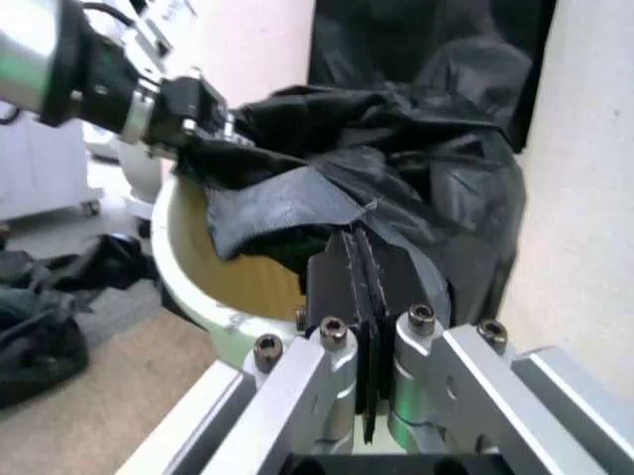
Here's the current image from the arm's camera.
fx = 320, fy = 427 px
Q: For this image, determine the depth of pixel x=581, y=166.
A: I'd estimate 37.4 cm.
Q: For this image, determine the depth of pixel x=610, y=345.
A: I'd estimate 39.3 cm.
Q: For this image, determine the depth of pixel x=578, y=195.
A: I'd estimate 38.2 cm.
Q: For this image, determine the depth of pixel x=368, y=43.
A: I'd estimate 44.8 cm.
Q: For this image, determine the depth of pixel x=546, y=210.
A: I'd estimate 40.1 cm.
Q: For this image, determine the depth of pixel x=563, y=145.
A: I'd estimate 38.1 cm.
